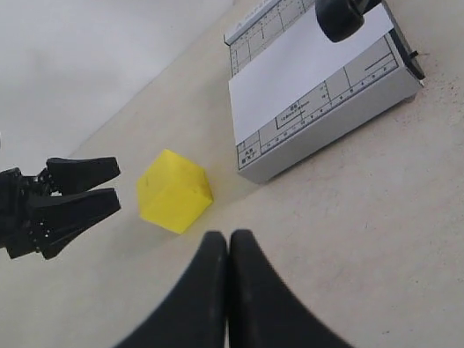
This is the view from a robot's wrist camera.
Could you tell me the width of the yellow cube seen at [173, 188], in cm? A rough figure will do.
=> 8
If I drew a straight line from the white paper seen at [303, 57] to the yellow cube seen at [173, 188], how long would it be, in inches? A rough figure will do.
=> 8
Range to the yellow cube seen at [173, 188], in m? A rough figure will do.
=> 0.47
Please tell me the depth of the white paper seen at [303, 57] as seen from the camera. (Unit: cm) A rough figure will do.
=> 42
